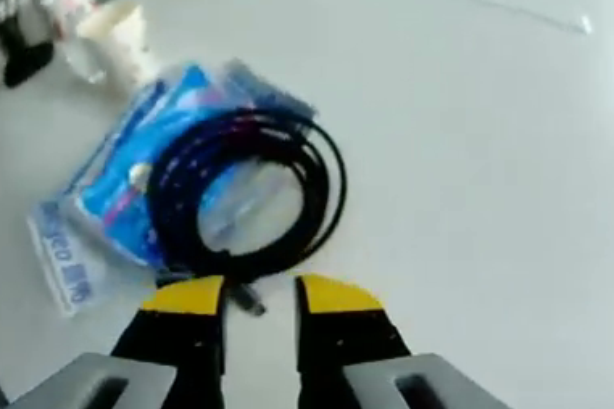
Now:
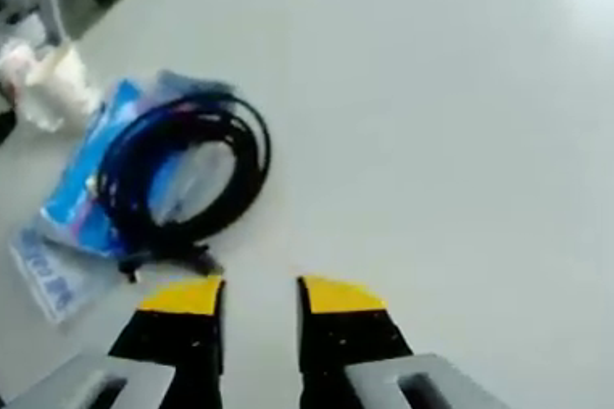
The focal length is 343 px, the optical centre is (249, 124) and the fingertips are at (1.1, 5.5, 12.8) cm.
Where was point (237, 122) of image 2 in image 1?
[310, 149]
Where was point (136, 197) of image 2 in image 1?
[186, 208]
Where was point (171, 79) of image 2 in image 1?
[246, 79]
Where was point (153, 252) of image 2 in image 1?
[196, 273]
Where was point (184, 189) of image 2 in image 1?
[240, 210]
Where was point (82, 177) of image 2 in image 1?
[126, 165]
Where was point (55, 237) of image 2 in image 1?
[83, 223]
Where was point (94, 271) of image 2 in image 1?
[121, 269]
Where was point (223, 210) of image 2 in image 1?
[283, 251]
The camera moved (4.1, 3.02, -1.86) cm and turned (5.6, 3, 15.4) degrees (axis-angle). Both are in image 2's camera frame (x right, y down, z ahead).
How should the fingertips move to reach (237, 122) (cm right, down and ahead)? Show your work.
In image 1: (310, 149)
Lens distortion: small
Corrected for the turn = (310, 149) rotated by (-5.6, -3, -15.4) degrees = (301, 167)
Shift in x = 301 - 237 = 64 px
Pixels from centre = 301 - 249 = 52 px
Depth = (focal length * move right - pixels from centre * move ahead) / shift = (343 * 4.1 - 52 * (-1.86)) / 64 = (1406.3 - (-96.72)) / 64 = 1503.02 / 64 = 23.5 cm
Right of the camera = (x - centre x) * depth / focal length = (237 - 249) * 23.5 / 343 = -0.8 cm
Down from the camera = (y - centre y) * depth / focal length = (122 - 124) * 23.5 / 343 = -0.1 cm
Offset = (right, down, depth) - fingertips = (-0.8, -0.1, 23.5) - (1.1, 5.5, 12.8) = (-1.9, -5.6, 10.7) cm
Between the fingers? no
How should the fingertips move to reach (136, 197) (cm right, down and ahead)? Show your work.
In image 1: (186, 208)
Lens distortion: small
Corrected for the turn = (186, 208) rotated by (-5.6, -3, -15.4) degrees = (195, 262)
Shift in y = 262 - 197 = 65 px
Pixels from centre = 262 - 124 = 138 px
Depth = (focal length * move down - pixels from centre * move ahead) / shift = (343 * 3.02 - 138 * (-1.86)) / 65 = (1035.86 - (-256.68)) / 65 = 1292.54 / 65 = 19.9 cm
Right of the camera ~ -7.0 cm
Down from the camera ~ 4.5 cm
Offset = (right, down, depth) - fingertips = (-7.0, 4.5, 19.9) - (1.1, 5.5, 12.8) = (-8.1, -1.0, 7.1) cm
Between the fingers? no
